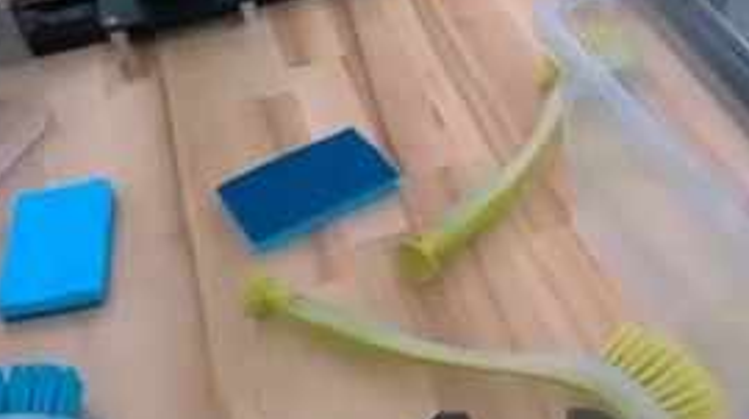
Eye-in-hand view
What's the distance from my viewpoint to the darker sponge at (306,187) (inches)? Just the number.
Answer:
23.1
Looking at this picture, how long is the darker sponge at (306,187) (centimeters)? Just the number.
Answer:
10.6
